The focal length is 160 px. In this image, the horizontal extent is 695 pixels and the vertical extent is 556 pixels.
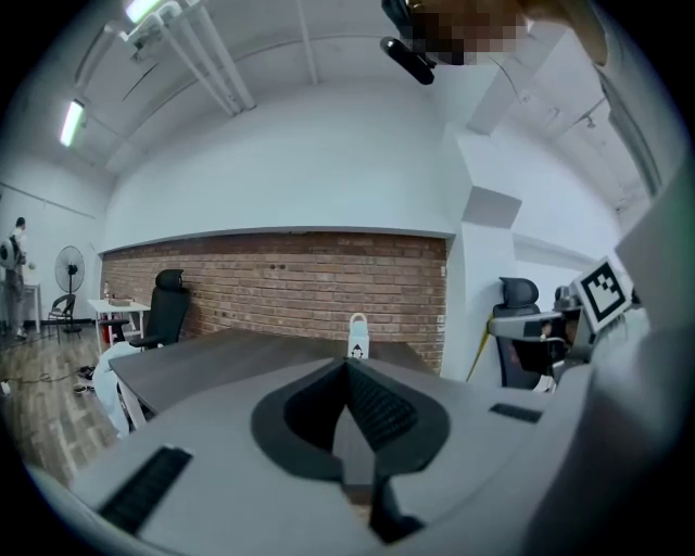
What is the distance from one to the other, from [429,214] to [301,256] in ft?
2.721

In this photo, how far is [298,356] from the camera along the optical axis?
67.8 cm

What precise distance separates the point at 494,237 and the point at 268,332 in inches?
60.75

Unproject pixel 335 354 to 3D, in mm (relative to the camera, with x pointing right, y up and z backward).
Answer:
(-62, -365, -736)

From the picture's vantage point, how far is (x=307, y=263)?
101.7 centimetres

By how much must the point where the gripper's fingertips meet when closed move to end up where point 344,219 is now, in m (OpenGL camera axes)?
(-0.026, 0.380, -0.779)

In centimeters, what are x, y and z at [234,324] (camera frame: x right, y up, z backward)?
(-80.2, -32.6, -99.7)

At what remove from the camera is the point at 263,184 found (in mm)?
938

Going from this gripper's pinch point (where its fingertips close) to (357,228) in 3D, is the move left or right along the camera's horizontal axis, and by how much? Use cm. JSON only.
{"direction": "right", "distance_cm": 4.8}

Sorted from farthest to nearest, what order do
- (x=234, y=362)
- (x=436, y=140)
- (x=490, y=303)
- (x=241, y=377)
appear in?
(x=436, y=140) → (x=490, y=303) → (x=234, y=362) → (x=241, y=377)

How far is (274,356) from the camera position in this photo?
2.111 feet

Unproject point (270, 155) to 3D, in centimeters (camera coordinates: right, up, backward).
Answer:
(-55.8, 88.6, -96.1)

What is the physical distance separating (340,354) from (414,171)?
1.166 metres

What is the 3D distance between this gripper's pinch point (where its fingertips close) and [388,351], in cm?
79.1

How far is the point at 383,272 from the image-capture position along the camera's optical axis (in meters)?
0.993

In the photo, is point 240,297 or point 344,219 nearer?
point 344,219

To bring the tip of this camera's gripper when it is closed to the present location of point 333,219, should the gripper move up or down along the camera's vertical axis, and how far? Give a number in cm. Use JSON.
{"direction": "up", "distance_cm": 38.1}

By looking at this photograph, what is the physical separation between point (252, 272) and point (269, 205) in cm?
45.6

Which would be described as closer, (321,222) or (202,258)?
(321,222)

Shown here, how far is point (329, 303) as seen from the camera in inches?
38.85

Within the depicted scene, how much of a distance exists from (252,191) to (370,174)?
785mm

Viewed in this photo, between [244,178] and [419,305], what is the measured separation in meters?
1.475

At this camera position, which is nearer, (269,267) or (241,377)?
(241,377)

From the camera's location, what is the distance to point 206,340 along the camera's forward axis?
2.206ft

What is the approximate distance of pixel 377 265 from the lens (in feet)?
3.278

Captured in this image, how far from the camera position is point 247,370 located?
1.600 feet

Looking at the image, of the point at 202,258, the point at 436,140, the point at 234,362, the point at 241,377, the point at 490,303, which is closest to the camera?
the point at 241,377
